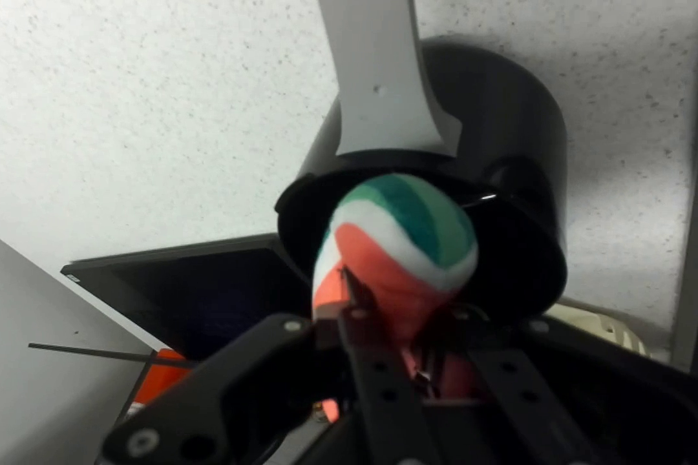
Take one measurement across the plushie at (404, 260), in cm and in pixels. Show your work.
Real size ≈ 4.3 cm
Edge pixels: (328, 226), (463, 287)
Size in the image = sqrt((463 - 328)^2 + (287 - 226)^2) = 148 px
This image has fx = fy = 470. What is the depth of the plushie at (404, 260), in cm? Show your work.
Distance from the camera = focal length * real size / size in the image = 470 * 4.3 / 148 = 13.7 cm
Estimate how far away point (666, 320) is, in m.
0.290
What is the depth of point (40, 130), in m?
0.368
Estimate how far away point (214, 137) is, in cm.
30.2
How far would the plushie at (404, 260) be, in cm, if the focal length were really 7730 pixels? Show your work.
Distance from the camera = focal length * real size / size in the image = 7730 * 4.3 / 148 = 224.6 cm
